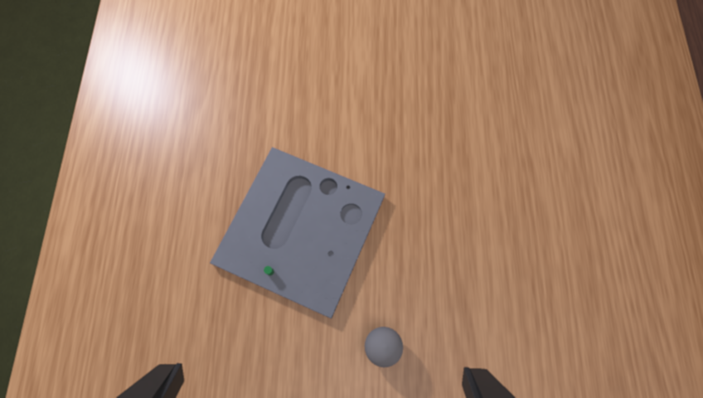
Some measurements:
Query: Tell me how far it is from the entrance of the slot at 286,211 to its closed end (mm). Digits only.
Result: 10
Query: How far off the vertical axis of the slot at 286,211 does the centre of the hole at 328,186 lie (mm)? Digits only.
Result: 56
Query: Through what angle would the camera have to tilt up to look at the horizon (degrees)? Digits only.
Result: 73
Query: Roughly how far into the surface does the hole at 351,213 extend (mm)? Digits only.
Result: 5
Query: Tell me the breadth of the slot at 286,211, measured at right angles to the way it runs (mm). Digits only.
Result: 31
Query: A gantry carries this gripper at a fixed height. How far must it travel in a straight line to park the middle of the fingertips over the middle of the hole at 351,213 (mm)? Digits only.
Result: 145
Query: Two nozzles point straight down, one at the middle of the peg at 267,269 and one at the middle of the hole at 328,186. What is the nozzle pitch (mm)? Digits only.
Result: 118
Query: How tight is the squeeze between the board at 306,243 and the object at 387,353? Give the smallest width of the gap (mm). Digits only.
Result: 42
